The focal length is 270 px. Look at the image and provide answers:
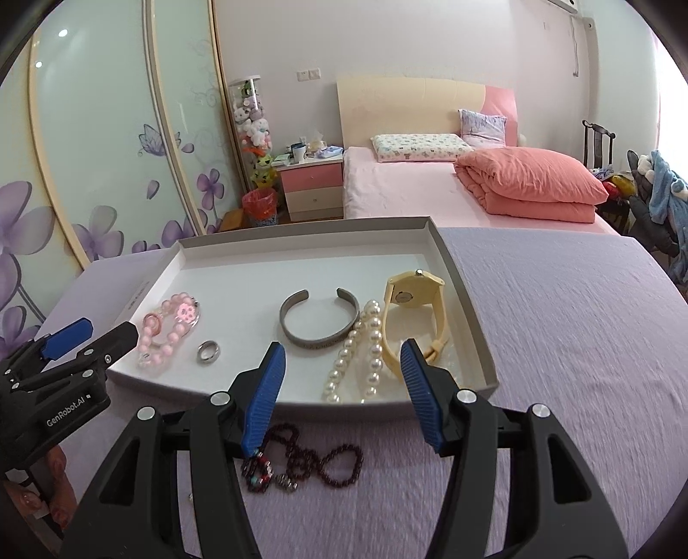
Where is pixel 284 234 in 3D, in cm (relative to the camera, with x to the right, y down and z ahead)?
(-6.7, -5.0, 29.4)

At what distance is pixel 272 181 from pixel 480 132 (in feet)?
5.255

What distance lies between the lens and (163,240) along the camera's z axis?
109.6cm

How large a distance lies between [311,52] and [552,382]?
2.158 meters

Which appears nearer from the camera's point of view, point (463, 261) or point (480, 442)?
point (480, 442)

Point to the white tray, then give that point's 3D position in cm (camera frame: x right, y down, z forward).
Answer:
(464, 302), at (9.0, 1.7, 18.1)

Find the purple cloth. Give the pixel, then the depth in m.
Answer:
(559,344), 0.163 m

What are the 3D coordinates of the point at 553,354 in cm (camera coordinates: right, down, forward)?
(16.9, 6.0, 15.8)

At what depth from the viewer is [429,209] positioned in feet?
3.280

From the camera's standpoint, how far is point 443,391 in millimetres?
78

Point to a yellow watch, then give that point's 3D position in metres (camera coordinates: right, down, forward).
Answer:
(415,314), at (0.059, 0.029, 0.210)

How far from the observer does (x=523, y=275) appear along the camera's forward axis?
0.764ft

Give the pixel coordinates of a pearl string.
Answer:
(376, 335)

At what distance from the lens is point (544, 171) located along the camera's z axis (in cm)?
77.9

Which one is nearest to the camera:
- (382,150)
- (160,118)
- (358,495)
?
(358,495)

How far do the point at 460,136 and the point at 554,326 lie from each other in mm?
1954

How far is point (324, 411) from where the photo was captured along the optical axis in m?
0.132

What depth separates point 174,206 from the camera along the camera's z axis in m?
1.172

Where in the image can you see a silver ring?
(209, 351)

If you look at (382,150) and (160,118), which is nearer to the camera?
(160,118)

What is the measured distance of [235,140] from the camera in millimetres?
1744

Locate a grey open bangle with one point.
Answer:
(320,318)

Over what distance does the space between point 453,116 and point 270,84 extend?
54.99 inches
